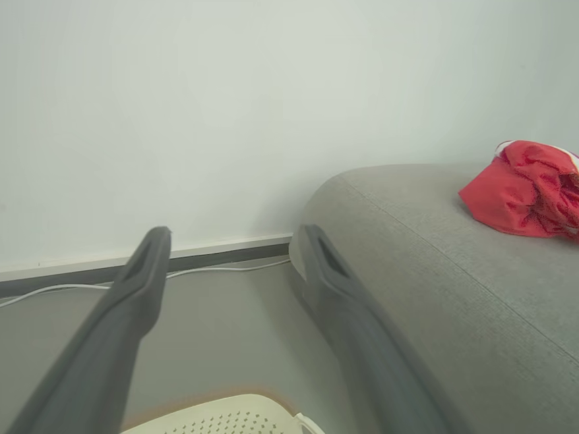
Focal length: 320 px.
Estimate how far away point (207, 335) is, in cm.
65.9
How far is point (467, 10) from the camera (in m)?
0.686
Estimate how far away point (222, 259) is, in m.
0.832
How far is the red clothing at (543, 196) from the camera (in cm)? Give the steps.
Real span ~ 12.9 cm
Opposite edges: (534, 235), (555, 146)
Apparent span = sqrt((555 - 534)**2 + (235 - 146)**2) = 91 px
Depth = focal length * real span / apparent span = 320 * 12.9 / 91 = 45.4 cm
